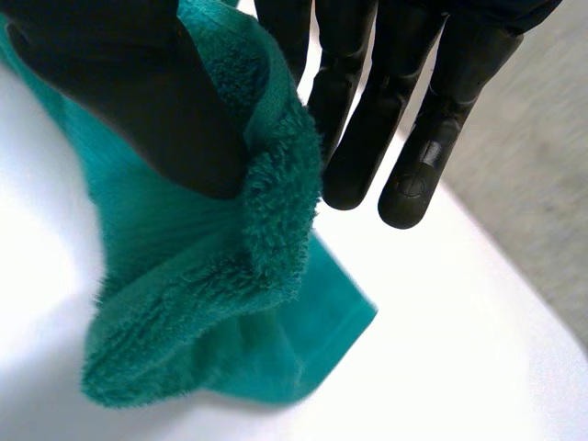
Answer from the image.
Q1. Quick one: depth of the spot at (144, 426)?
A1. 7.2 inches

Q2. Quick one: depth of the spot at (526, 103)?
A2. 23.0 inches

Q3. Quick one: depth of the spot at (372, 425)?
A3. 10.3 inches

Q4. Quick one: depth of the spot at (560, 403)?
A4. 17.7 inches

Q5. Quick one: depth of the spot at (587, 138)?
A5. 21.7 inches

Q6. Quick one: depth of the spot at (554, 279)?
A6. 24.6 inches

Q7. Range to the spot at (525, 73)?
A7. 22.7 inches

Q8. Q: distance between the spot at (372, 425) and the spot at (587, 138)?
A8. 22.2 inches

